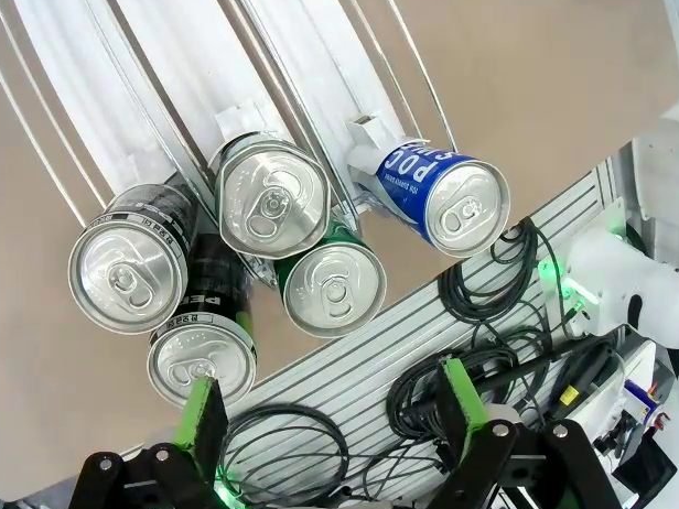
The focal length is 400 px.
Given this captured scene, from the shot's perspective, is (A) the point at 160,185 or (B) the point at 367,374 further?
(B) the point at 367,374

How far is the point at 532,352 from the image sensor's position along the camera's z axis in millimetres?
658

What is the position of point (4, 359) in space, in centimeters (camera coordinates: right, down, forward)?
(-33.0, 10.3, 28.3)

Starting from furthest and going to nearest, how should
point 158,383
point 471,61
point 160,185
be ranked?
point 471,61
point 160,185
point 158,383

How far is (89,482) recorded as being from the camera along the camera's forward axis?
0.074 meters

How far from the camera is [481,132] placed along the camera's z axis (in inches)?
13.25

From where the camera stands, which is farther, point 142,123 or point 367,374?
point 367,374

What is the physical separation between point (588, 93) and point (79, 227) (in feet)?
1.674

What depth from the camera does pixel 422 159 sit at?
207 millimetres

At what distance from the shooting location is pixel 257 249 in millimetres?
171

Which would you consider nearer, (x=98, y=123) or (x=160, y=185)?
(x=160, y=185)

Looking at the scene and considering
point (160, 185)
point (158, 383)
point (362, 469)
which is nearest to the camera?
point (158, 383)

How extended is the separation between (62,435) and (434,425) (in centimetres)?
54.8

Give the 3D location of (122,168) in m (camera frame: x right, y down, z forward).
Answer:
(-0.159, -0.064, 0.260)

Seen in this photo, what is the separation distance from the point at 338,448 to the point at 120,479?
1.986 feet

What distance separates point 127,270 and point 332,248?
0.092 meters

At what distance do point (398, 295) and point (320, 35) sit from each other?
0.781 feet

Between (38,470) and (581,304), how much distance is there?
83.8 centimetres

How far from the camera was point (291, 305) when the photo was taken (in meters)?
0.187

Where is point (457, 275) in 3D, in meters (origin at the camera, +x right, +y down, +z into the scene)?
(0.167, 0.030, 0.546)

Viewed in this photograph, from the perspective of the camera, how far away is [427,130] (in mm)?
322

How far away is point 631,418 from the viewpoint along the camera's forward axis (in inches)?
27.66

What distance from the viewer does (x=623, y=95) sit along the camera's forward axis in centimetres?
36.9
